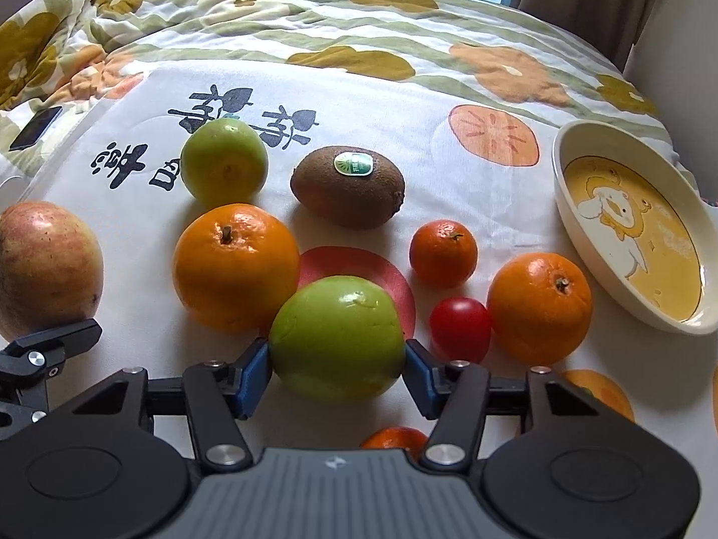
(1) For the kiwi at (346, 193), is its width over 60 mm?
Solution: no
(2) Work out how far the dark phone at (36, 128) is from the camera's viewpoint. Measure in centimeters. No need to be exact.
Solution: The depth is 56 cm.
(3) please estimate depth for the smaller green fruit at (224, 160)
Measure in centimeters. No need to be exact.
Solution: 19 cm from the camera.
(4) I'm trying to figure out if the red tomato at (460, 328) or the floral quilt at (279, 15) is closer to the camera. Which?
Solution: I'd say the red tomato.
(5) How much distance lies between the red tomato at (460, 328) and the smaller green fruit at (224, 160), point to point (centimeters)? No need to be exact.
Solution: I get 15 cm.
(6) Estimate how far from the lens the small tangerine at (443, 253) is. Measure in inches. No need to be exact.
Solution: The depth is 7 in.
